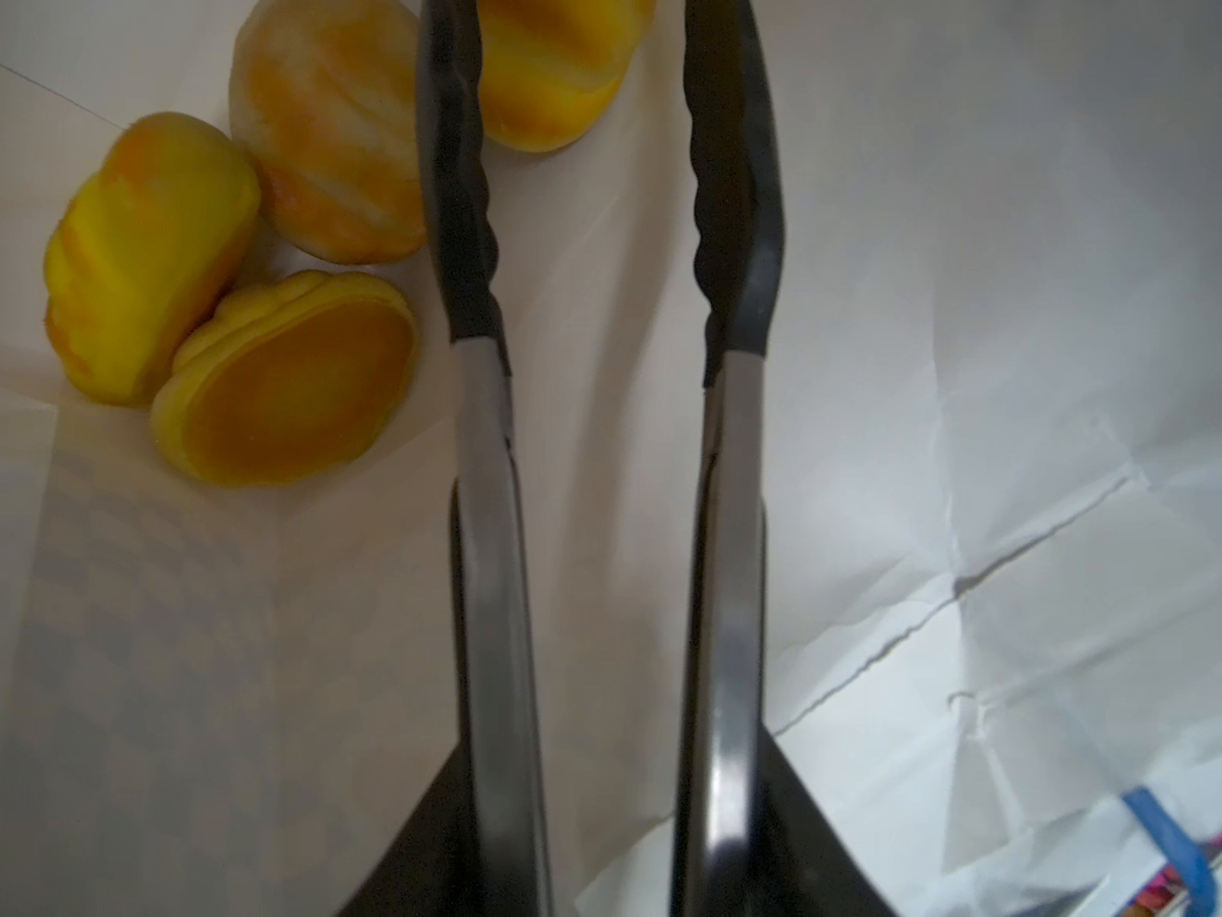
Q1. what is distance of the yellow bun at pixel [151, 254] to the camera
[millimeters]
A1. 180 mm.

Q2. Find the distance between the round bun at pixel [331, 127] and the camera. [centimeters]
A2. 18.3 cm.

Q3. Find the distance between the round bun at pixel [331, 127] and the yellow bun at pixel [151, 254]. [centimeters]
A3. 7.5 cm.

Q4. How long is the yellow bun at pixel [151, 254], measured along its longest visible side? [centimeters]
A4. 10.3 cm.

